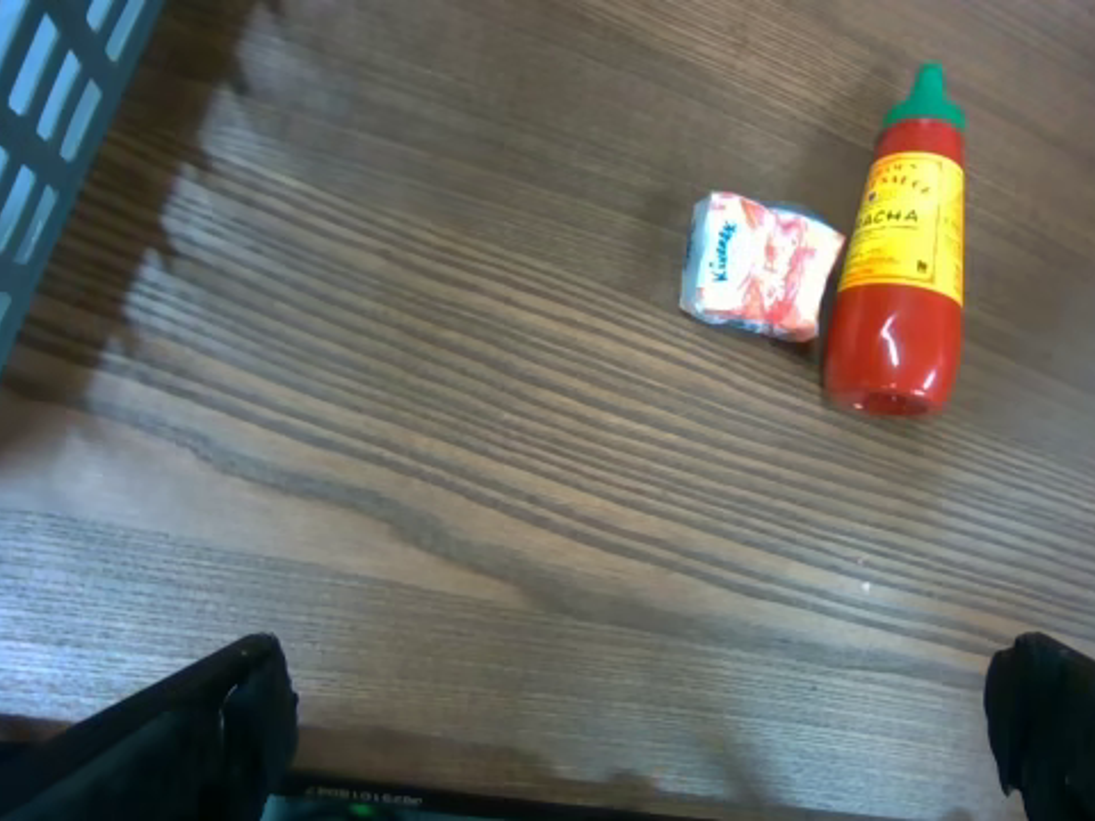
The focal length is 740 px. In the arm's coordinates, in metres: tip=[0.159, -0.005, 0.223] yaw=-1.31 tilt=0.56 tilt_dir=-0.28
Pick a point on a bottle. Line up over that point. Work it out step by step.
Bottle: pixel (890, 356)
Where the gripper would land: (476, 494)
Gap right in the picture ≈ 0.179 m
Gap up in the picture ≈ 0.064 m
Picture right, in the arm's axes = (cos(yaw), sin(yaw)) = (cos(-1.31), sin(-1.31)) = (0.258, -0.966)
Picture up, in the arm's axes = (-sin(yaw), cos(yaw)) = (0.966, 0.258)
Move = gap right × picture right + gap up × picture up = 0.179 × (0.258, -0.966) + 0.064 × (0.966, 0.258) = (0.108, -0.156) m
Goal = tip + move = (0.159, -0.005) + (0.108, -0.156) = (0.267, -0.161) m
Length of the move = √(0.108² + (-0.156)²) = 0.190 m
Already lined up (within 0.02 m)? 0.190 ≥ 0.02, so no
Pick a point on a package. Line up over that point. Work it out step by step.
Package: pixel (765, 249)
Where the gripper would land: (476, 494)
Gap right in the picture ≈ 0.123 m
Gap up in the picture ≈ 0.112 m
Picture right, in the arm's axes = (cos(yaw), sin(yaw)) = (cos(-1.31), sin(-1.31)) = (0.258, -0.966)
Picture up, in the arm's axes = (-sin(yaw), cos(yaw)) = (0.966, 0.258)
Move = gap right × picture right + gap up × picture up = 0.123 × (0.258, -0.966) + 0.112 × (0.966, 0.258) = (0.140, -0.090) m
Goal = tip + move = (0.159, -0.005) + (0.140, -0.090) = (0.299, -0.095) m
Length of the move = √(0.140² + (-0.090)²) = 0.166 m
Already lined up (within 0.02 m)? 0.166 ≥ 0.02, so no
